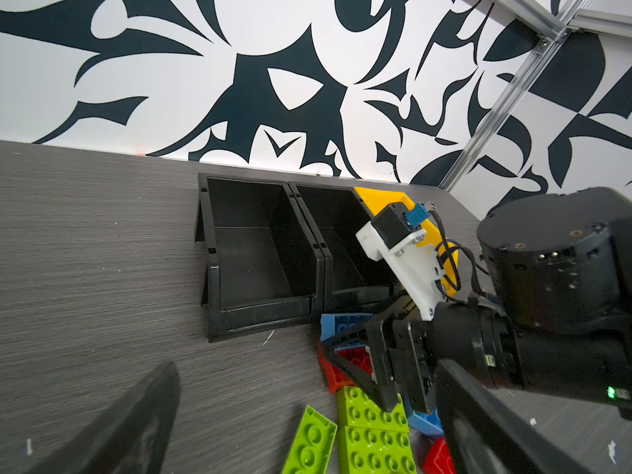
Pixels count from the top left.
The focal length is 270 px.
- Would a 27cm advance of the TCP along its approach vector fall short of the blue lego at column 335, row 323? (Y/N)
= N
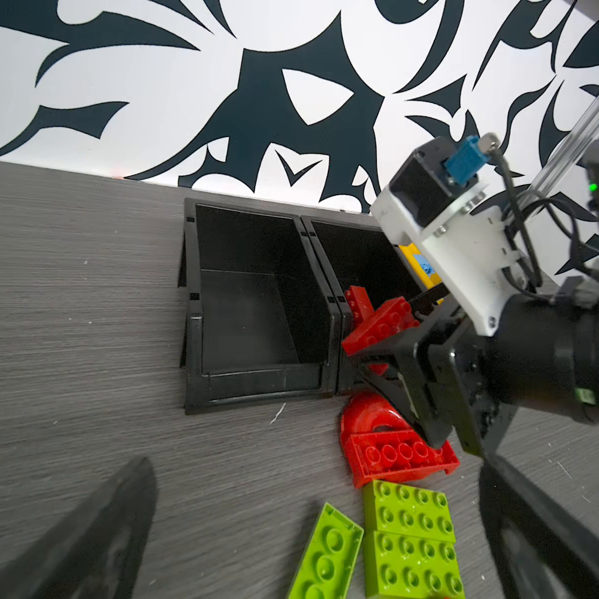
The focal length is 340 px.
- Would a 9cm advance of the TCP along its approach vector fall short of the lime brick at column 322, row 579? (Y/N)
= N
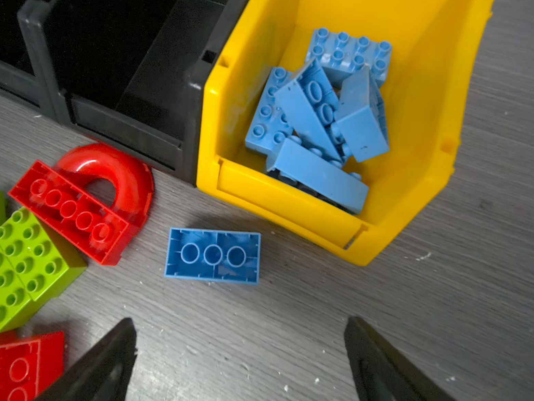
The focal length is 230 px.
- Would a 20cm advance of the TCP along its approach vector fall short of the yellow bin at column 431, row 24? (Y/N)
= N
